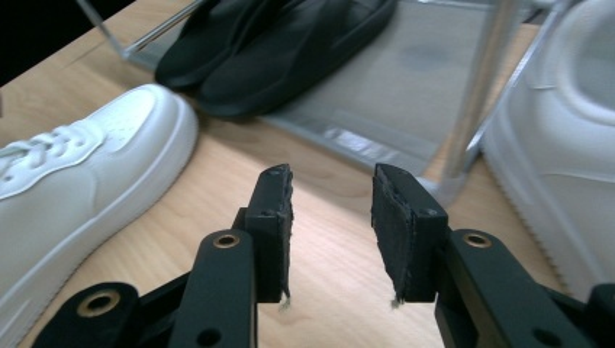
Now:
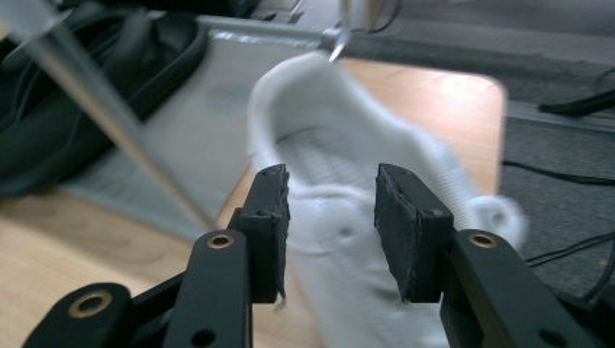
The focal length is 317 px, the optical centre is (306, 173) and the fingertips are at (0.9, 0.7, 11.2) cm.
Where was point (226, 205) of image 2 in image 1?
[437, 155]
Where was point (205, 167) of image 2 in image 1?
[408, 118]
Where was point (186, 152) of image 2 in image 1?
[385, 103]
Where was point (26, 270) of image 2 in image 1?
[237, 184]
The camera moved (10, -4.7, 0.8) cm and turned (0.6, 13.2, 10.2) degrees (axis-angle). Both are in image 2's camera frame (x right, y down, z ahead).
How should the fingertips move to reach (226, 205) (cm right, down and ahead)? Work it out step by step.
Match in image 1: (437, 155)
Lens distortion: small
Corrected for the turn = (437, 155) rotated by (-0.6, -13.2, -10.2) degrees = (353, 144)
Shift in x = 353 - 226 = 127 px
Pixels from centre = 353 - 306 = 47 px
Depth = (focal length × move right - pixels from centre × move ahead) / shift = (317 × 10 - 47 × 0.8) / 127 = (3170 - 37.6) / 127 = 3132.4 / 127 = 24.7 cm
Right of the camera = (x - centre x) × depth / focal length = (226 - 306) × 24.7 / 317 = -6.2 cm
Down from the camera = (y - centre y) × depth / focal length = (205 - 173) × 24.7 / 317 = 2.5 cm
From the fingertips = (right, down, depth) - fingertips = (-6.2, 2.5, 24.7) - (0.9, 0.7, 11.2) = (-7.1, 1.8, 13.5) cm
Would closing now pinch that exact spot? no
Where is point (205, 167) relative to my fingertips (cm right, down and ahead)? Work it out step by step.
Match in image 1: (408, 118)
Lens distortion: small
Corrected for the turn = (408, 118) rotated by (-0.6, -13.2, -10.2) degrees = (322, 114)
Shift in x = 322 - 205 = 117 px
Pixels from centre = 322 - 306 = 16 px
Depth = (focal length × move right - pixels from centre × move ahead) / shift = (317 × 10 - 16 × 0.8) / 117 = (3170 - 12.8) / 117 = 3157.2 / 117 = 27.0 cm
Right of the camera = (x - centre x) × depth / focal length = (205 - 306) × 27.0 / 317 = -8.6 cm
Down from the camera = (y - centre y) × depth / focal length = (167 - 173) × 27.0 / 317 = -0.5 cm
From the fingertips = (right, down, depth) - fingertips = (-8.6, -0.5, 27.0) - (0.9, 0.7, 11.2) = (-9.5, -1.2, 15.8) cm
Would closing now pinch that exact spot? no
